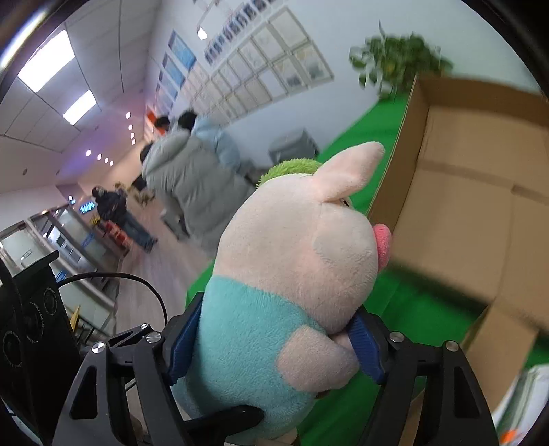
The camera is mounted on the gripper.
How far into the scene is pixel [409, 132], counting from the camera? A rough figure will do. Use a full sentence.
The estimated depth of pixel [409, 132] from the camera is 29 cm.
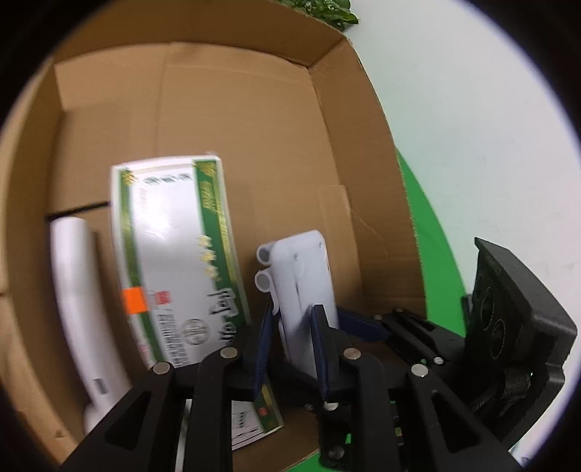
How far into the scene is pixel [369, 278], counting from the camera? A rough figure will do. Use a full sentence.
The estimated depth of pixel [369, 278] from the camera is 22 cm.
